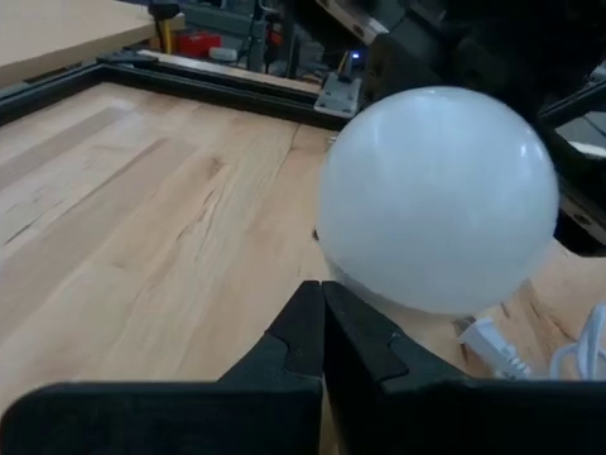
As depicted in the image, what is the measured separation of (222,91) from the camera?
51.2 centimetres

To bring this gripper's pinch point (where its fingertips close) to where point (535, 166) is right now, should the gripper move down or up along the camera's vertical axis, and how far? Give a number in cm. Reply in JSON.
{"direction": "up", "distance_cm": 3.4}

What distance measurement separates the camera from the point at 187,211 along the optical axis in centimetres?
31.8

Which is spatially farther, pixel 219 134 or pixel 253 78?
pixel 253 78

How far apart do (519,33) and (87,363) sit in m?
0.231

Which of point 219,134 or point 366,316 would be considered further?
point 219,134

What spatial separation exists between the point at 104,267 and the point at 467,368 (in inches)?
9.00

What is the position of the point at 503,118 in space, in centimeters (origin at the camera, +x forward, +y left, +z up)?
(9.5, -4.6, 2.5)

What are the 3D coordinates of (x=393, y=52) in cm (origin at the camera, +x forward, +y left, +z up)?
(15.2, -3.3, 6.4)

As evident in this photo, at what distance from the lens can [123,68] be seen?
1.710 feet

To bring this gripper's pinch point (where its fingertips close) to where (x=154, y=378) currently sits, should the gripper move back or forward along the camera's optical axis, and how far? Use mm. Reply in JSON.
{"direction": "forward", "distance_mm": 87}

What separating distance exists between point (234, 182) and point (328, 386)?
295 millimetres

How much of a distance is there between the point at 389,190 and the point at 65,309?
20.5 centimetres

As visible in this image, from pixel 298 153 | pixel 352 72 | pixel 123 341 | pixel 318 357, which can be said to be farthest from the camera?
pixel 352 72

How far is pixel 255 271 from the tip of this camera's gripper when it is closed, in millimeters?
170

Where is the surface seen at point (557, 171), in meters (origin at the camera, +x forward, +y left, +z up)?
(0.161, -0.098, 0.022)

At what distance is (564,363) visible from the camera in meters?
0.251

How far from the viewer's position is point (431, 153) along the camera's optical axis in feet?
0.296

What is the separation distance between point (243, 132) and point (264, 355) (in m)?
0.422

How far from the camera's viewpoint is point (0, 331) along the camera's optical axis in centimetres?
20.1

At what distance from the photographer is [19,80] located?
1.624 feet

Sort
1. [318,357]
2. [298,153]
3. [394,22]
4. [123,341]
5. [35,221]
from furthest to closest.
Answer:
1. [298,153]
2. [35,221]
3. [123,341]
4. [394,22]
5. [318,357]

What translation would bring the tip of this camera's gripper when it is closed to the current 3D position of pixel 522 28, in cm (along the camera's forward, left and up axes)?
(3.2, -6.8, 8.8)

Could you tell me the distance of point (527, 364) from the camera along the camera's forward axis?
0.250m

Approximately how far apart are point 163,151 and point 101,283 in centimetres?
18.6

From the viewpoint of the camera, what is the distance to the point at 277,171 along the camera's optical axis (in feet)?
1.308

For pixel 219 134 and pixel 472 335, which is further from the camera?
pixel 219 134
